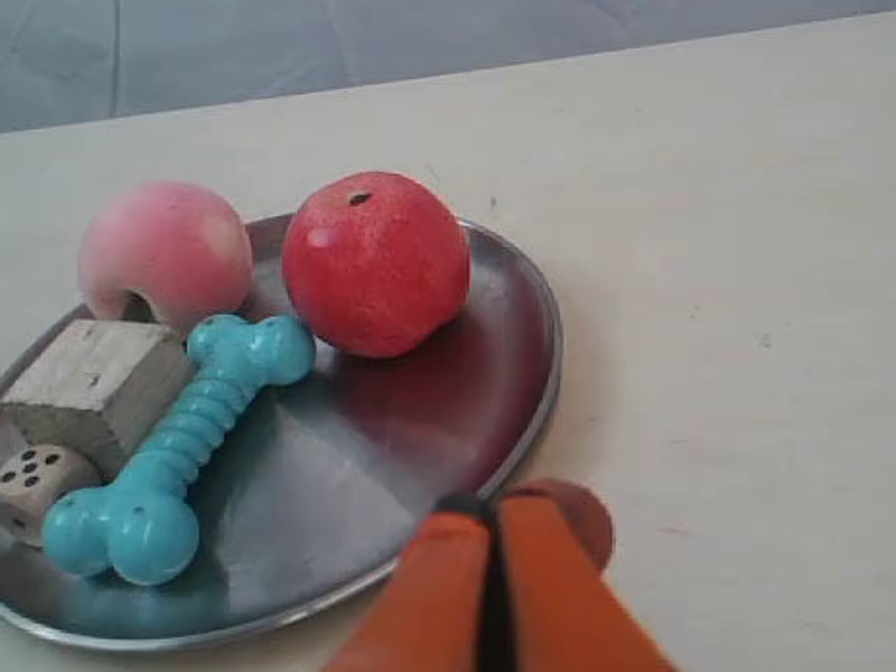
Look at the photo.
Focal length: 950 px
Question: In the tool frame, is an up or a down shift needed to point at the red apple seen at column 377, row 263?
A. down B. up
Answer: A. down

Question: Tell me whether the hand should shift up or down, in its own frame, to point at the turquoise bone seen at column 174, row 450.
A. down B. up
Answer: A. down

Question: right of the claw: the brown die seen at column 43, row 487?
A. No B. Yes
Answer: A. No

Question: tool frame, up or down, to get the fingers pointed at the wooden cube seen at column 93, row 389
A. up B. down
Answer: B. down

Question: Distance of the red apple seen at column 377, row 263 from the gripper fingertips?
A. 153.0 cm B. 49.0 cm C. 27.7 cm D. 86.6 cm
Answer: C. 27.7 cm

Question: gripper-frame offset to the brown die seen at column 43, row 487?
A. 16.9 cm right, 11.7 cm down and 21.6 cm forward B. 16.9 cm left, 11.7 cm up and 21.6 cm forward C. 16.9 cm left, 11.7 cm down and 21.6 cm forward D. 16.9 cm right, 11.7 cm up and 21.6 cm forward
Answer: C. 16.9 cm left, 11.7 cm down and 21.6 cm forward

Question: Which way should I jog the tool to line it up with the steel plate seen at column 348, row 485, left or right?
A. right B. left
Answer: B. left

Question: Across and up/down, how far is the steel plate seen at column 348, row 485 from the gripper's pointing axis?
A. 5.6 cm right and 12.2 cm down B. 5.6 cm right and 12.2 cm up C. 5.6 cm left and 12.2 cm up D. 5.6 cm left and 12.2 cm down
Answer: D. 5.6 cm left and 12.2 cm down

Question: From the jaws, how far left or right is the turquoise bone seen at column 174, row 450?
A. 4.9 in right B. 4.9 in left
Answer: B. 4.9 in left

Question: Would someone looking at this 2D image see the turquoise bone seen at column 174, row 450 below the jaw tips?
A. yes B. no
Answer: B. no

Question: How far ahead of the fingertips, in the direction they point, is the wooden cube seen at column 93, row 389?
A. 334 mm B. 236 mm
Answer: B. 236 mm

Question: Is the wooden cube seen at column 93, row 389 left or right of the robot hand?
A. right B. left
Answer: B. left

